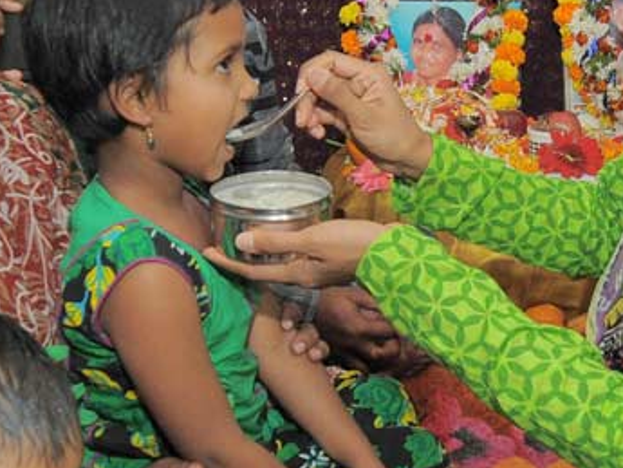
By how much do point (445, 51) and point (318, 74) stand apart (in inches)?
87.2

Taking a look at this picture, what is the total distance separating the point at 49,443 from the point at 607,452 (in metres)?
0.70

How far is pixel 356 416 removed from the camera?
2.40m

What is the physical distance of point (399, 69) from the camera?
13.9 ft

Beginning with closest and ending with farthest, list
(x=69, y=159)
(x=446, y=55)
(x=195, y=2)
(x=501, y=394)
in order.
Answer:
(x=501, y=394) → (x=195, y=2) → (x=69, y=159) → (x=446, y=55)

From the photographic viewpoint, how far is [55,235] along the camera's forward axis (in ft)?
7.18

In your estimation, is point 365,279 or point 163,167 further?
point 163,167

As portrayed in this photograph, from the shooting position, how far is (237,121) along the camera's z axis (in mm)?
2044

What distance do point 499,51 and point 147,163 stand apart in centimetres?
245

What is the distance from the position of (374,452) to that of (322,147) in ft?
7.88

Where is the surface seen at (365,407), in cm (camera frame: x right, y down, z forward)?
(11, 35, 243)

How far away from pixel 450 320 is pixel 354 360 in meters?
1.19

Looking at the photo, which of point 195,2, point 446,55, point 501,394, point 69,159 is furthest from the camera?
point 446,55

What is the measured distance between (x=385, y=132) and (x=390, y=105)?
5cm

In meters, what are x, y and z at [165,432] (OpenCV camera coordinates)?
(-0.24, 0.32, 1.98)

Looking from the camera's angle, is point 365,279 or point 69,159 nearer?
point 365,279

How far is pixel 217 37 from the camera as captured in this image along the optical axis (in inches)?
76.9

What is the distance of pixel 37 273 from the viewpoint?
2112 millimetres

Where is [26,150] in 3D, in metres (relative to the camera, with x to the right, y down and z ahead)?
(-0.52, -0.15, 2.19)

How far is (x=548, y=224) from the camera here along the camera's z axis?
7.03 ft

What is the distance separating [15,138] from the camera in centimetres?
219

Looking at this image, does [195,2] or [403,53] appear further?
[403,53]

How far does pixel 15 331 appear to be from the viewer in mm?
1349
